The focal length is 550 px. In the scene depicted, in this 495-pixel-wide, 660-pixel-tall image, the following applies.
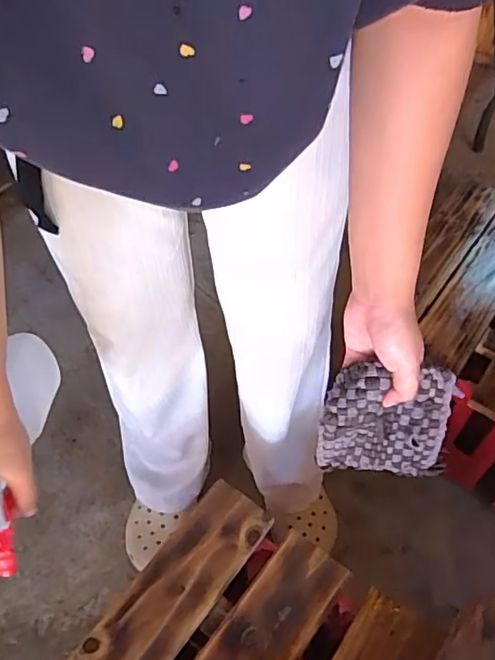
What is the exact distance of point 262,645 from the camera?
1.815 feet

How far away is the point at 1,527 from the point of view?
1.486ft

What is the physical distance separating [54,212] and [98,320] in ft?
0.41

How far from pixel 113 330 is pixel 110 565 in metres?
0.47

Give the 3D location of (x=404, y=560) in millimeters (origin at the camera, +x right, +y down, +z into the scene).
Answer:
(257, 378, 870)

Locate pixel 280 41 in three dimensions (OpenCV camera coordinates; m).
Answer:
(0.014, -0.124, 0.245)

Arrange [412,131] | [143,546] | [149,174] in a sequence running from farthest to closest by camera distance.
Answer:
1. [143,546]
2. [412,131]
3. [149,174]

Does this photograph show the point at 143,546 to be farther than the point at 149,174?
Yes

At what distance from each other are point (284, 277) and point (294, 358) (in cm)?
9.5

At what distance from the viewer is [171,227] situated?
0.58 metres

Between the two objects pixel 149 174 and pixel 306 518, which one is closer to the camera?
pixel 149 174

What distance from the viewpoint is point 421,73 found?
375 mm

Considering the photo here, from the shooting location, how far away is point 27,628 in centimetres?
81.6

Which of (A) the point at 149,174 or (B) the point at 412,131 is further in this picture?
(B) the point at 412,131

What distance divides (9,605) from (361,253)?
2.544 ft

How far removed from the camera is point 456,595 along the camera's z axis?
2.711ft

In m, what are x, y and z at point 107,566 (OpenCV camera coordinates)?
(-0.226, 0.385, 0.871)

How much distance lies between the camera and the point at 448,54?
1.193ft

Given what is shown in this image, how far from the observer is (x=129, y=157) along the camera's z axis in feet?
0.97

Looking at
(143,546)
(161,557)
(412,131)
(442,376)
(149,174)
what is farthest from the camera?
(143,546)

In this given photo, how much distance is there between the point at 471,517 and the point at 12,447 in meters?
0.76

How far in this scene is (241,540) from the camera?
2.024 feet

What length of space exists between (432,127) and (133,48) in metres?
0.23
